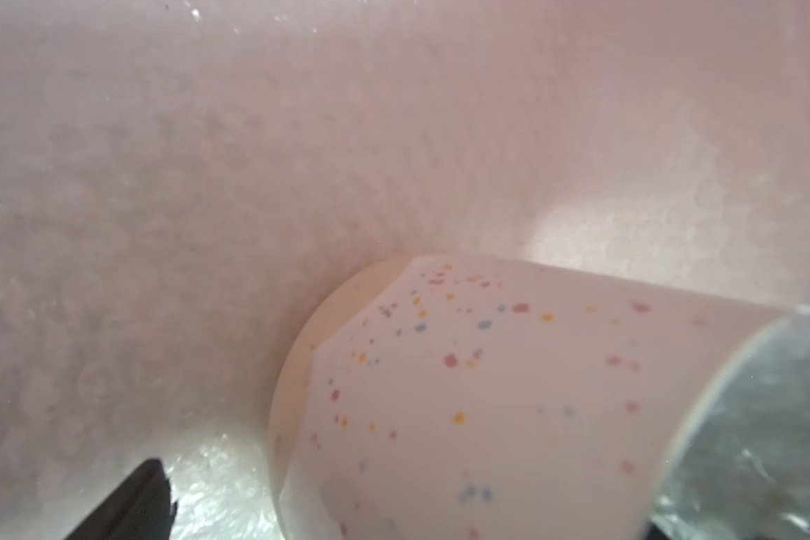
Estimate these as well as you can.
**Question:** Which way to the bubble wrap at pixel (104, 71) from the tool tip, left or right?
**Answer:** left

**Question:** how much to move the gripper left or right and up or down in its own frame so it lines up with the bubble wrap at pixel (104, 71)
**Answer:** left: 5.5cm; up: 7.0cm

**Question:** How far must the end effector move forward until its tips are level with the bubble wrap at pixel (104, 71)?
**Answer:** approx. 4.2cm

